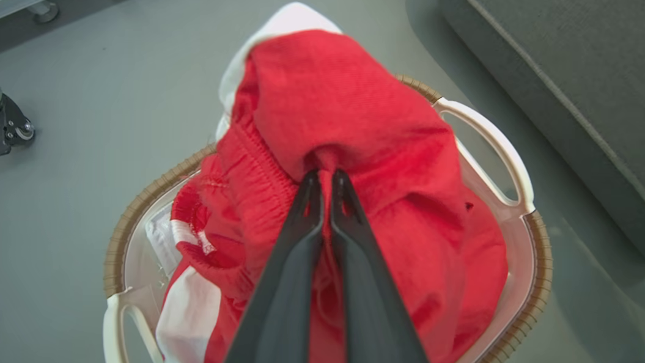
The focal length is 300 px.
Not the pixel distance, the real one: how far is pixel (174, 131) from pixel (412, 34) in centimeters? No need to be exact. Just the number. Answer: 38
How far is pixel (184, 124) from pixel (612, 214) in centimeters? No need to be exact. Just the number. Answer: 54
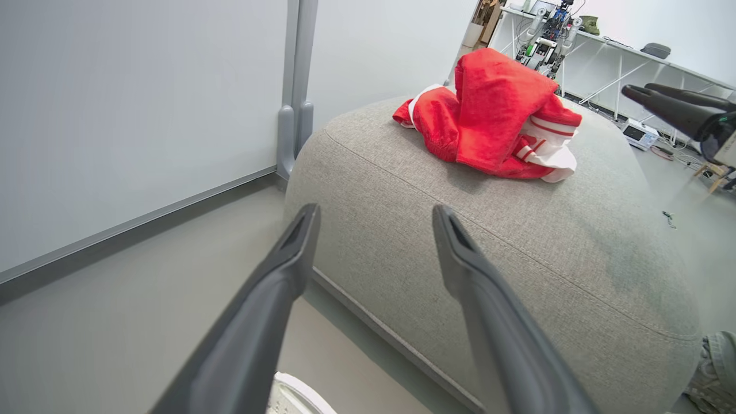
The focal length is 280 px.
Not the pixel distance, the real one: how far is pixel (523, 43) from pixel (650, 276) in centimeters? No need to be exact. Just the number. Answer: 365
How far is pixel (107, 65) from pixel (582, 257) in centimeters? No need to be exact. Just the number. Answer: 63
